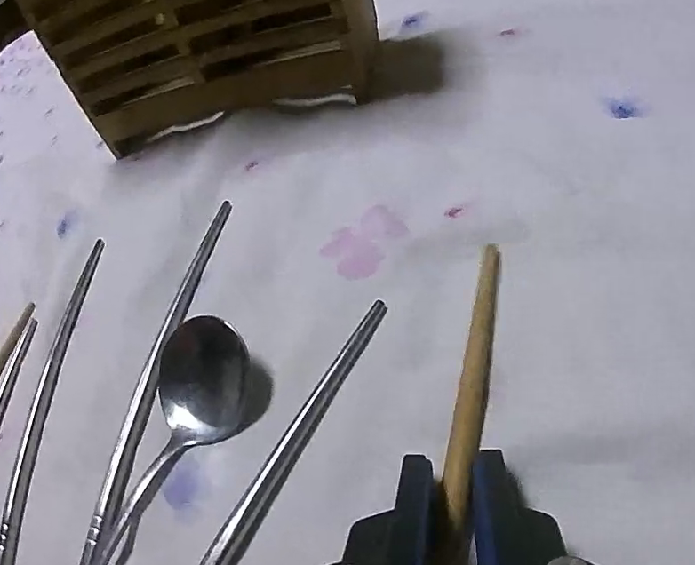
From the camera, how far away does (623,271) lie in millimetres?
142

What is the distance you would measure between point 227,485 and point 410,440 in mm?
51

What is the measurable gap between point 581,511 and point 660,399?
0.115 feet

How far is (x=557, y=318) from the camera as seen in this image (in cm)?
14.0

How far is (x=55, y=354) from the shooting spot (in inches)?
7.58

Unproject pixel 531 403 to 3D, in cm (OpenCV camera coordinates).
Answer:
(4.5, 3.0, 12.8)

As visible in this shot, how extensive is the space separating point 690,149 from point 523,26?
0.117m

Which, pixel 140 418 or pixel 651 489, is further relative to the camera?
pixel 140 418

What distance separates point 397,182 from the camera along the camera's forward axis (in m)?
0.191

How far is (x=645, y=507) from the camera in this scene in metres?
0.103

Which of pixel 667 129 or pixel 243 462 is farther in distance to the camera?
pixel 667 129

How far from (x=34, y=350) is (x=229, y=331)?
0.354 feet

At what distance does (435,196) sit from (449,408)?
0.252 feet

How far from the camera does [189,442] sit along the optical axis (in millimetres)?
149

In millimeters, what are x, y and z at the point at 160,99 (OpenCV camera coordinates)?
(-93, -89, 245)

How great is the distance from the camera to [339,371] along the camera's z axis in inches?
5.92

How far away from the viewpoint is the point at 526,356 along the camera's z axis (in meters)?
0.136

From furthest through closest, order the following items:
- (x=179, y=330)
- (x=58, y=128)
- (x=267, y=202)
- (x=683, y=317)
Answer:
(x=58, y=128), (x=267, y=202), (x=179, y=330), (x=683, y=317)

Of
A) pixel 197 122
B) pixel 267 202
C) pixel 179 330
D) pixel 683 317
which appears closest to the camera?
pixel 683 317

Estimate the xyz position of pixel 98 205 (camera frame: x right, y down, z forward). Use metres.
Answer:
(-0.122, -0.038, 0.246)

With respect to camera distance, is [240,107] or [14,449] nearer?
[14,449]

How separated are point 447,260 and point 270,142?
0.107 m

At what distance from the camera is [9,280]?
0.777 ft
